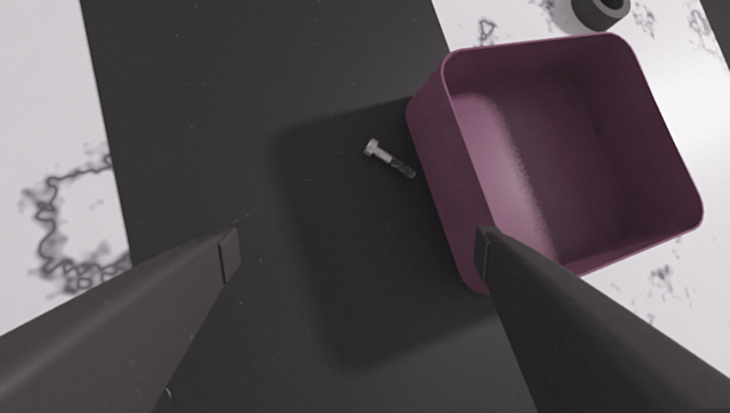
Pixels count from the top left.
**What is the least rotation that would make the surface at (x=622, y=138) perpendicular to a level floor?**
0 deg

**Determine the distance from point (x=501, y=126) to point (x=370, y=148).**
11.3 cm

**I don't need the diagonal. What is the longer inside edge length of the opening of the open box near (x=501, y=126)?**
16.3 cm

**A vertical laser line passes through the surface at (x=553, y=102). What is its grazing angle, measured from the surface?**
90 deg

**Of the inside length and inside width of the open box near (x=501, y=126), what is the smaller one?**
14.6 cm

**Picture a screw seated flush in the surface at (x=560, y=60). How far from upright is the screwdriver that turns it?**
90 deg

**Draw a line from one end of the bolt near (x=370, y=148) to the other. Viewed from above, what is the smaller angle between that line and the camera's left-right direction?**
29 deg

